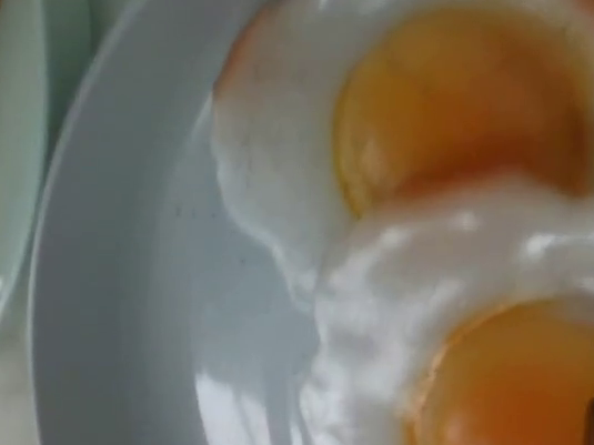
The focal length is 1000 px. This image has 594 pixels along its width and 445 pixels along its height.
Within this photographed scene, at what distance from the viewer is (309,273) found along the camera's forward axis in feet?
0.535

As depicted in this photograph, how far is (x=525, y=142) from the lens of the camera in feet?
0.444

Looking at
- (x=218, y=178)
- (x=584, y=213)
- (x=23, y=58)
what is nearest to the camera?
(x=584, y=213)

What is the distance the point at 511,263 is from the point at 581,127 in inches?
0.83

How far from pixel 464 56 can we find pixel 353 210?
0.030 m

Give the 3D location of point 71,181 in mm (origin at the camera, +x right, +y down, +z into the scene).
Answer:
(-38, -7, 174)

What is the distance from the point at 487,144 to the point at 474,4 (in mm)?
20

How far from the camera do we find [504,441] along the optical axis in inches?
5.17

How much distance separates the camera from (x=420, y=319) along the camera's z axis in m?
0.138

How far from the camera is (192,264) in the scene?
0.182 m

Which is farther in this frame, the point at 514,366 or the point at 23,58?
the point at 23,58

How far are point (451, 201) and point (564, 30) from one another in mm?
27

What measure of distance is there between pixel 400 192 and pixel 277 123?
2.6 cm

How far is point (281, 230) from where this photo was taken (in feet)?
0.537

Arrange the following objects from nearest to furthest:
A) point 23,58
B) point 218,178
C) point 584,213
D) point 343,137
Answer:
point 584,213 < point 343,137 < point 218,178 < point 23,58

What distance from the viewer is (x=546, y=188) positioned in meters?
0.132

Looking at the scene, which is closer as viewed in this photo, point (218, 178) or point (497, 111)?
point (497, 111)

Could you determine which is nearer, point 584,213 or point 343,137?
point 584,213

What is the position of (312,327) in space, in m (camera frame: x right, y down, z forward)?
(0.003, 0.018, 0.171)

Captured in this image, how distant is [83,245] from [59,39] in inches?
1.41

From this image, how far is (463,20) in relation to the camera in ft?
0.459

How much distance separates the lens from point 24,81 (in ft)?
0.654

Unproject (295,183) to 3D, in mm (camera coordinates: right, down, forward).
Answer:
(0, -6, 159)
